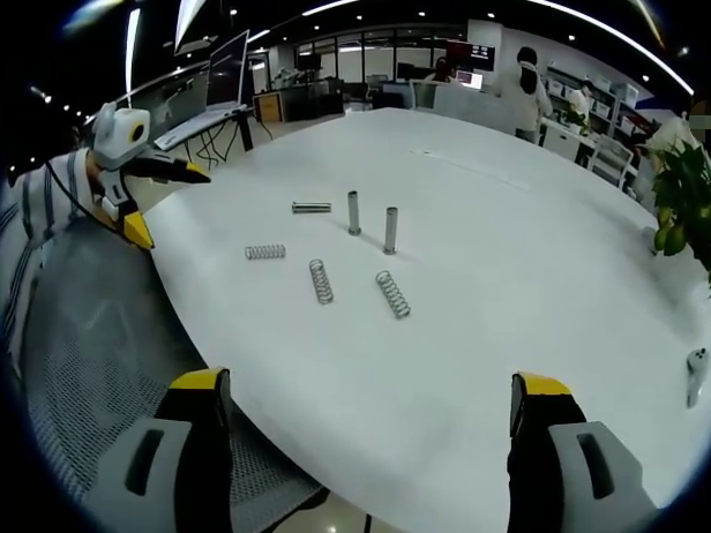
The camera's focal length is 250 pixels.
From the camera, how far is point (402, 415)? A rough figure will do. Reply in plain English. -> The depth of point (402, 415) is 6 in.
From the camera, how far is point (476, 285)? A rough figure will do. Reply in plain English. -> The depth of point (476, 285) is 10 in.
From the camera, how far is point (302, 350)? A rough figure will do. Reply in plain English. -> The depth of point (302, 350) is 8 in.
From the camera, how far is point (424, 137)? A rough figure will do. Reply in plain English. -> The depth of point (424, 137) is 25 in.
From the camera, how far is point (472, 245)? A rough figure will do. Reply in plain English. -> The depth of point (472, 245) is 12 in.
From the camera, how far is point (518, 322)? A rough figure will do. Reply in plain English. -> The depth of point (518, 322) is 8 in.
